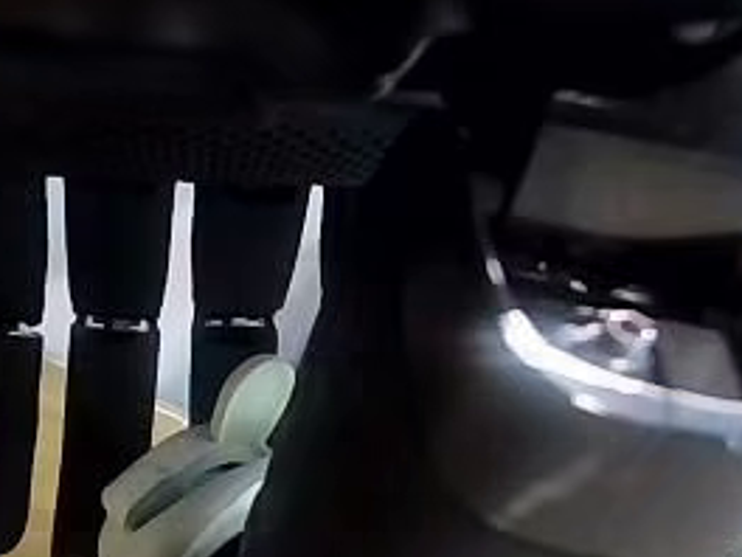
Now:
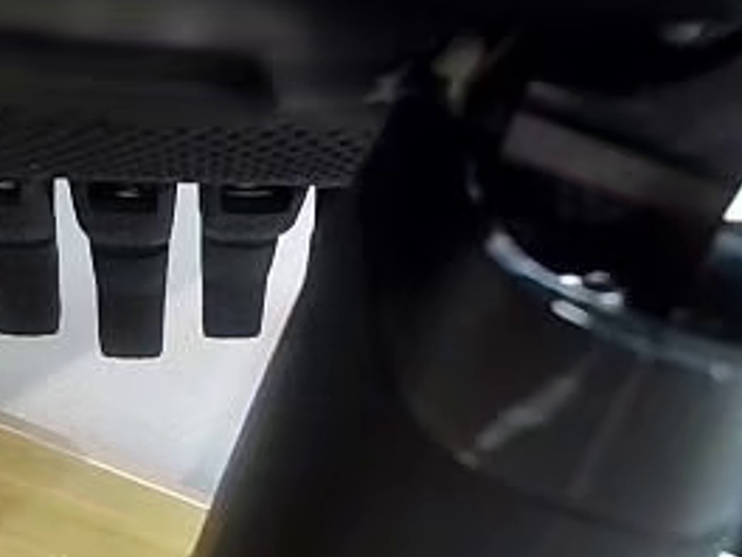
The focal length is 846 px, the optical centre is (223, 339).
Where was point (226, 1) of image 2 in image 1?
on the gripper
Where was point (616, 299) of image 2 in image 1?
on the gripper
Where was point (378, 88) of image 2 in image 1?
on the gripper
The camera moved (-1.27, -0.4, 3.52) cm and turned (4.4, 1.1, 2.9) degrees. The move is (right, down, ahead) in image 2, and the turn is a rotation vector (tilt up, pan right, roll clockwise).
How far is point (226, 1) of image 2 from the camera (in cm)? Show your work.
Match in image 1: it moves with the camera, so can't triangulate
Depth by eye ~ 5.0 cm
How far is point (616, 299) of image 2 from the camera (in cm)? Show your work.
Match in image 1: it moves with the camera, so can't triangulate
Depth by eye ~ 5.2 cm
